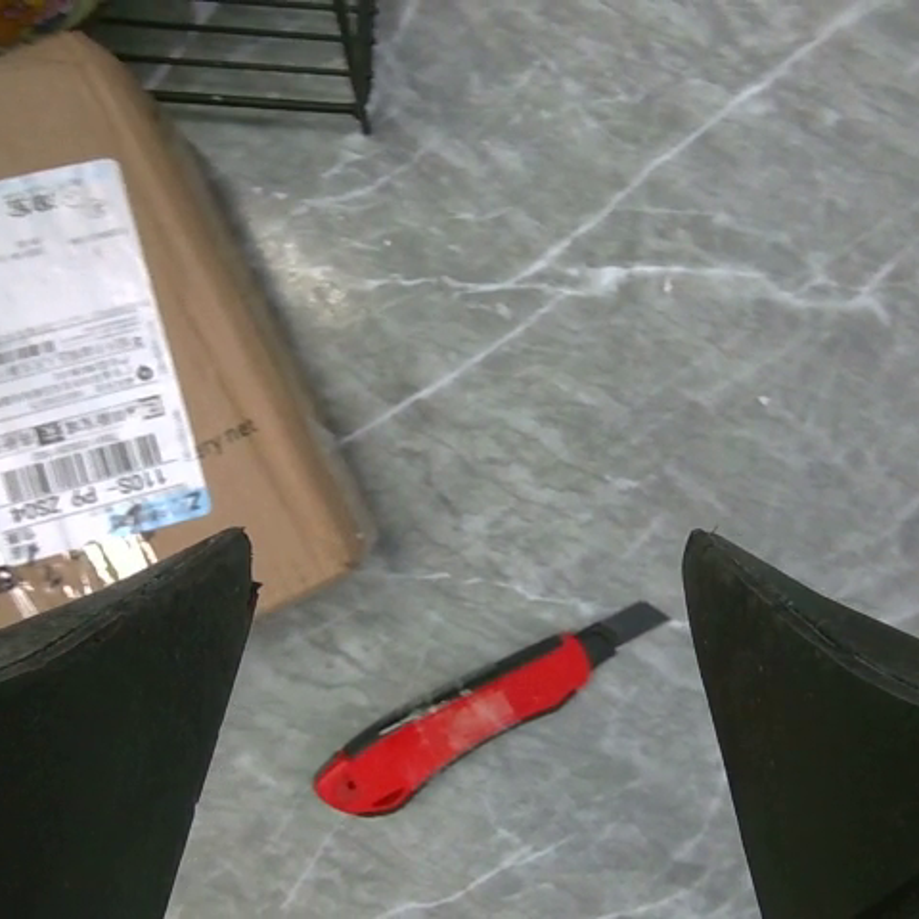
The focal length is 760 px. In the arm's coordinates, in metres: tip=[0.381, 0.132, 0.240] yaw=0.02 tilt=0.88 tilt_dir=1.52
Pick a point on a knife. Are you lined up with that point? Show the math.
Knife: at (395, 755)
Spot straight below the gripper: (449, 491)
Offset right in the image ≈ -0.026 m
Offset up in the image ≈ -0.123 m
Image right, in the arm's axes = (cos(yaw), sin(yaw)) = (cos(0.02), sin(0.02)) = (1.000, 0.020)
Image up, in the arm's axes = (-sin(yaw), cos(yaw)) = (-0.020, 1.000)
Move = offset right × image right + offset up × image up = -0.026 × (1.000, 0.020) + (-0.123) × (-0.020, 1.000) = (-0.024, -0.124) m
Target = tip + move = (0.381, 0.132) + (-0.024, -0.124) = (0.357, 0.008) m
Distance to move = √((-0.024)² + (-0.124)²) = 0.126 m
Lined up (within 0.02 m)? 0.126 ≥ 0.02, so no
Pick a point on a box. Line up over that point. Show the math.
Box: at (89, 403)
Spot straight below the gripper: (449, 491)
Offset right in the image ≈ -0.128 m
Offset up in the image ≈ 0.037 m
Image right, in the arm's axes = (cos(yaw), sin(yaw)) = (cos(0.02), sin(0.02)) = (1.000, 0.020)
Image up, in the arm's axes = (-sin(yaw), cos(yaw)) = (-0.020, 1.000)
Move = offset right × image right + offset up × image up = -0.128 × (1.000, 0.020) + 0.037 × (-0.020, 1.000) = (-0.129, 0.034) m
Target = tip + move = (0.381, 0.132) + (-0.129, 0.034) = (0.252, 0.166) m
Distance to move = √((-0.129)² + 0.034²) = 0.133 m
Lined up before the move (within 0.02 m)? 0.133 ≥ 0.02, so no
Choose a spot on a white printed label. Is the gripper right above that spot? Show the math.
White printed label: at (29, 268)
Spot straight below the gripper: (449, 491)
Offset right in the image ≈ -0.147 m
Offset up in the image ≈ 0.083 m
Image right, in the arm's axes = (cos(yaw), sin(yaw)) = (cos(0.02), sin(0.02)) = (1.000, 0.020)
Image up, in the arm's axes = (-sin(yaw), cos(yaw)) = (-0.020, 1.000)
Move = offset right × image right + offset up × image up = -0.147 × (1.000, 0.020) + 0.083 × (-0.020, 1.000) = (-0.149, 0.080) m
Target = tip + move = (0.381, 0.132) + (-0.149, 0.080) = (0.232, 0.212) m
Distance to move = √((-0.149)² + 0.080²) = 0.169 m
Lined up (within 0.02 m)? 0.169 ≥ 0.02, so no
